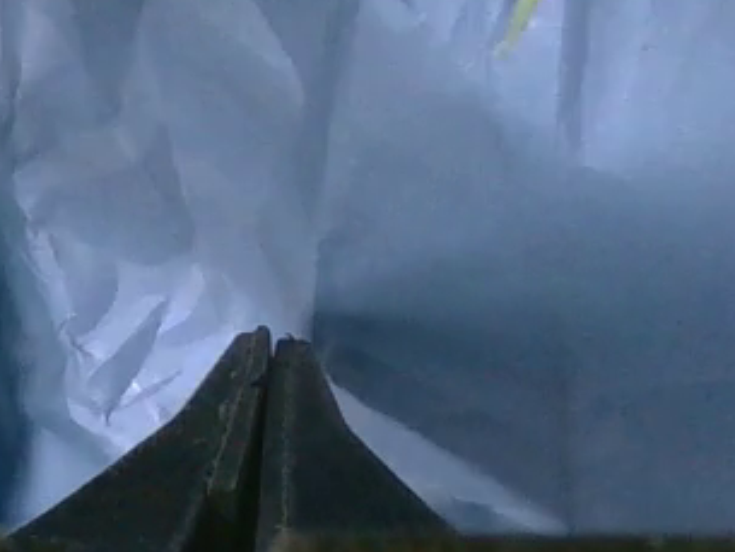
Operator: how far is it point [704, 478] to point [251, 3]
Answer in cm. Roughly is fine. Don't use digits.
Robot: eight centimetres
Operator: Which lies at a shorter distance from the camera: point [155, 266] or point [251, 3]?
Robot: point [251, 3]
Operator: I need to know: is point [239, 128] over 20 centimetres from the camera?
Robot: no
